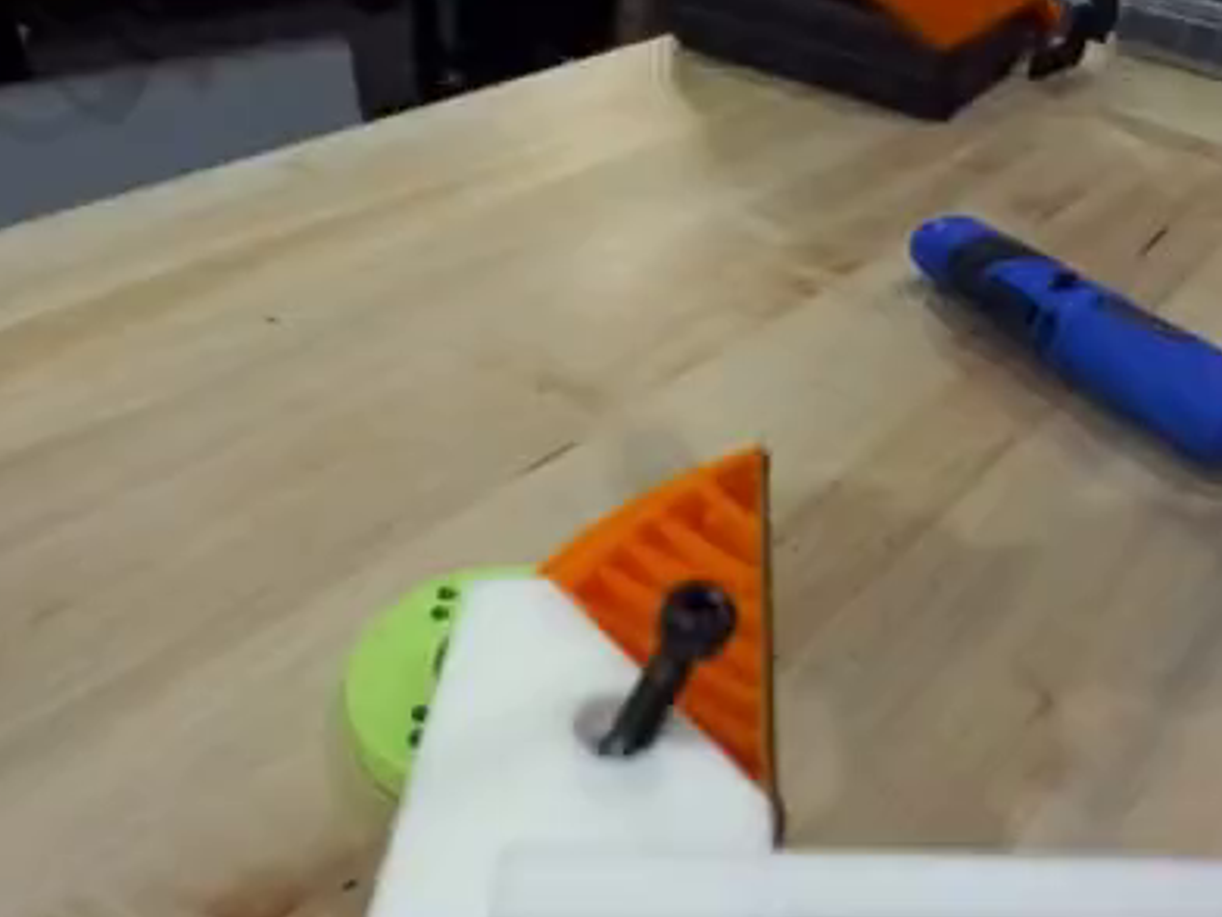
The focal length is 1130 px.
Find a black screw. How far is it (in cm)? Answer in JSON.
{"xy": [643, 709], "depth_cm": 15.6}
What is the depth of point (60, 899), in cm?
29.1
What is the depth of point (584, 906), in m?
0.125
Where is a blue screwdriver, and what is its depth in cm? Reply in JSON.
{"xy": [1136, 363], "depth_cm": 49.4}
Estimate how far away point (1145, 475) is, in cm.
48.8
